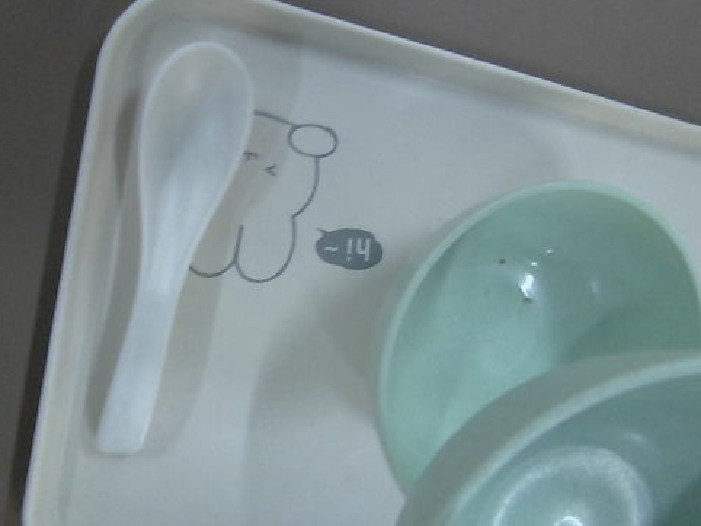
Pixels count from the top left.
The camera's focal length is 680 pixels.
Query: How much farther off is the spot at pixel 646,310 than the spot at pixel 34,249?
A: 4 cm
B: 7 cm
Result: A
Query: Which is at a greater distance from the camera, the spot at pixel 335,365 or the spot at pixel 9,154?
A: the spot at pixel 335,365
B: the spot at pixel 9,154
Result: A
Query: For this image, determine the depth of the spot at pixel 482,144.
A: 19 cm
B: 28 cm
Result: B
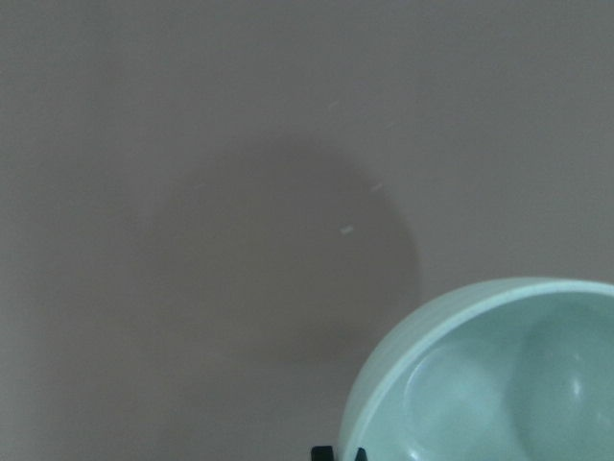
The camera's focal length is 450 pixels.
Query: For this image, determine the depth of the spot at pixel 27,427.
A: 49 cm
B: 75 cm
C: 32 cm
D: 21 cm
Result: D
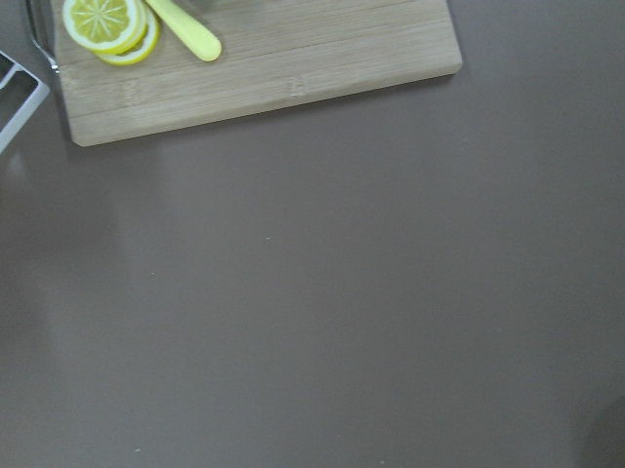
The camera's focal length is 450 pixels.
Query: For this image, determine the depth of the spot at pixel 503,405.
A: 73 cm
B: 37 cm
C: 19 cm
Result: B
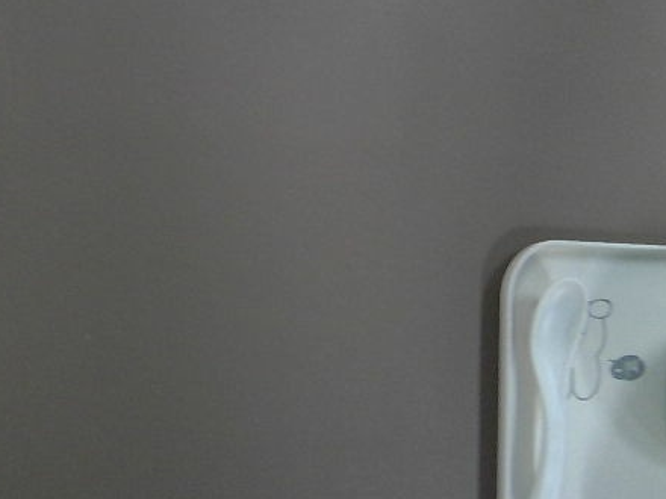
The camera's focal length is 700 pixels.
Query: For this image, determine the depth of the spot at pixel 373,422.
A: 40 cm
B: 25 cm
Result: A
